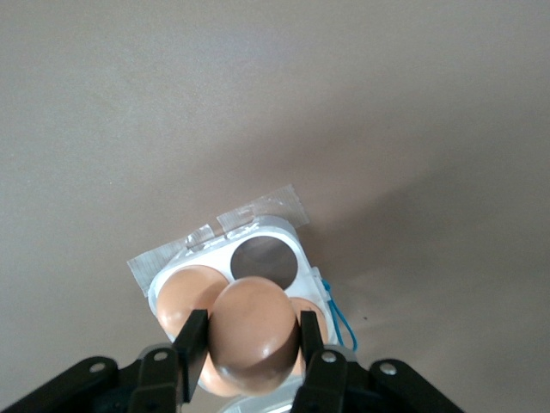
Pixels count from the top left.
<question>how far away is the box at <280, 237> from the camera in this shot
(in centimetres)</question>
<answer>19.9 centimetres from the camera.</answer>
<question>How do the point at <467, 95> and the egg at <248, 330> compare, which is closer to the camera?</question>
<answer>The egg at <248, 330> is closest.</answer>
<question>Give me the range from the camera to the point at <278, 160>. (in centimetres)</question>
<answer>It's 22.3 centimetres away.</answer>
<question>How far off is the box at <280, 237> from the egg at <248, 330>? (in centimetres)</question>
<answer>Best guess: 7.0 centimetres.</answer>
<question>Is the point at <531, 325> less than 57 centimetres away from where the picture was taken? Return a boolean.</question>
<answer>True</answer>
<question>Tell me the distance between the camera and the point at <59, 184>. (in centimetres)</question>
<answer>I'd estimate 22.5 centimetres.</answer>
